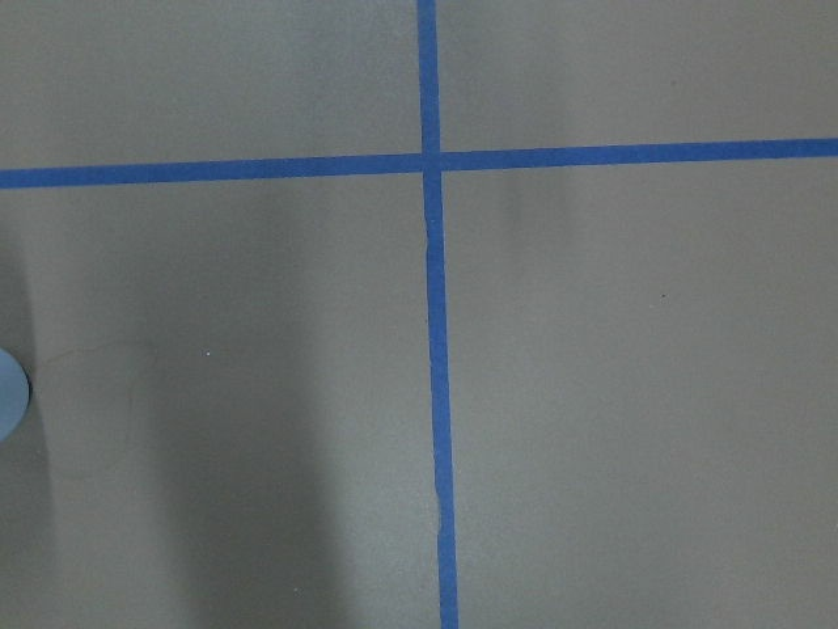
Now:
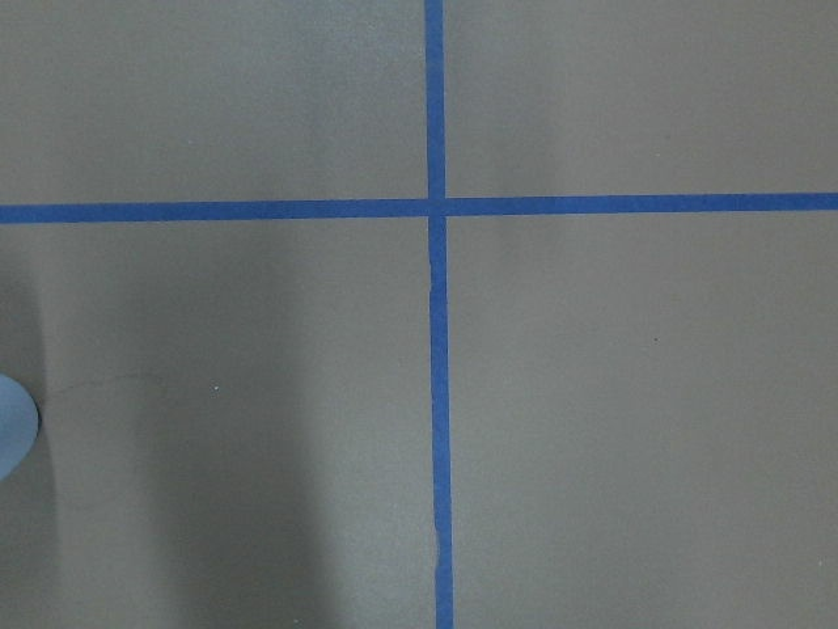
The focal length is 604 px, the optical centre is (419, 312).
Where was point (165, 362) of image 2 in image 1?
[156, 328]
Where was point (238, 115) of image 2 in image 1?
[224, 71]
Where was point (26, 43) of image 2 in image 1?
[4, 1]
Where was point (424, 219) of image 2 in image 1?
[419, 175]
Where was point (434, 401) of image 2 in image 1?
[433, 364]
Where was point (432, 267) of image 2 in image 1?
[428, 225]
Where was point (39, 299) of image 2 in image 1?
[26, 266]
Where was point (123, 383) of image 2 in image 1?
[114, 350]
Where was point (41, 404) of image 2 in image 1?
[31, 373]
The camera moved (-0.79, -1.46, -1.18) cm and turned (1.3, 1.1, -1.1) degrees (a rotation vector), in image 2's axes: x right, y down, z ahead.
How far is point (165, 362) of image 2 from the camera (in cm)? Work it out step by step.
In image 1: (156, 328)
Lens distortion: small
Without the rotation = (156, 328) rotated by (-1.3, -1.1, 1.1) degrees = (141, 337)
Parallax in y = 337 - 362 = -25 px
Pixels from centre = 337 - 312 = 25 px
Depth = (focal length * move down - pixels from centre * move ahead) / parallax = (604 * (-1.46) - 25 * (-1.18)) / (-25) = (-881.84 - (-29.5)) / (-25) = -852.34 / (-25) = 34.1 cm
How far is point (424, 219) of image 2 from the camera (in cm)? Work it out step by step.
In image 1: (419, 175)
Lens distortion: small
Without the rotation = (419, 175) rotated by (-1.3, -1.1, 1.1) degrees = (410, 189)
Parallax in y = 189 - 219 = -30 px
Pixels from centre = 189 - 312 = -123 px
Depth = (focal length * move down - pixels from centre * move ahead) / parallax = (604 * (-1.46) - (-123) * (-1.18)) / (-30) = (-881.84 - 145.14) / (-30) = -1026.98 / (-30) = 34.2 cm
